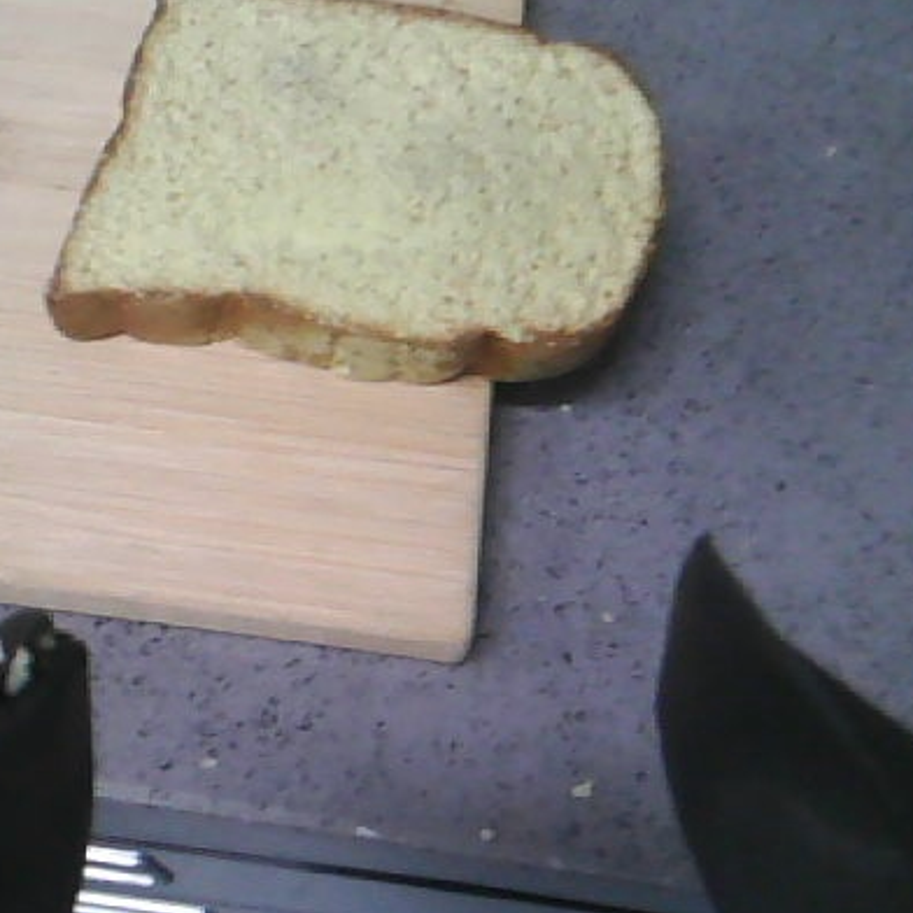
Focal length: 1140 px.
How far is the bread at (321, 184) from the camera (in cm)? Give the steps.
Actual span ≈ 13.9 cm
Edge pixels: (104, 150), (654, 236)
Apparent span = √((654 - 104)² + (236 - 150)²) = 557 px
Depth = focal length × actual span / apparent span = 1140 × 13.9 / 557 = 28.4 cm
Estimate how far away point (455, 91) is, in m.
0.304
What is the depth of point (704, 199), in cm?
32.8
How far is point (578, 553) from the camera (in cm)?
27.2
